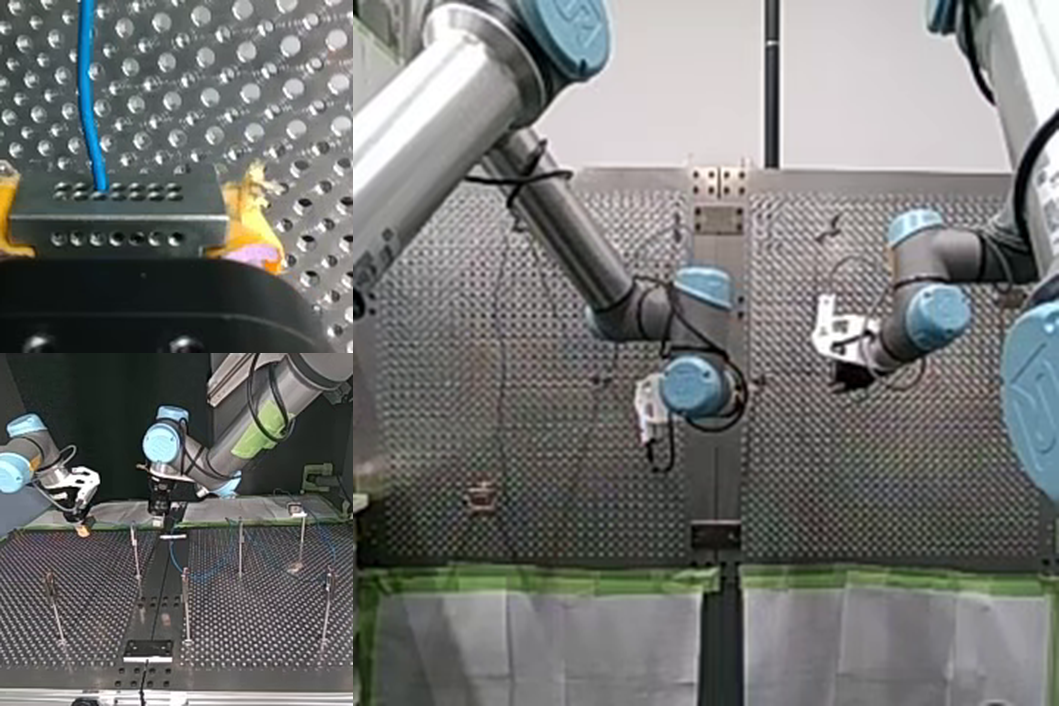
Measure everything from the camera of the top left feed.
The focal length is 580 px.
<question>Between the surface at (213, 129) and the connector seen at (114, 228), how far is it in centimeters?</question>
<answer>19.6 cm.</answer>
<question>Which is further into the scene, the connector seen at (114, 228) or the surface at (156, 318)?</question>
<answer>The connector seen at (114, 228).</answer>
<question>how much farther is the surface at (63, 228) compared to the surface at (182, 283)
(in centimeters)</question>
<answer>2.5 cm.</answer>
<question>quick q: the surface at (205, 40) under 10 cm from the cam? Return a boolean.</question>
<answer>False</answer>
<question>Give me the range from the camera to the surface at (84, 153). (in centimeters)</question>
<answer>32.5 cm.</answer>
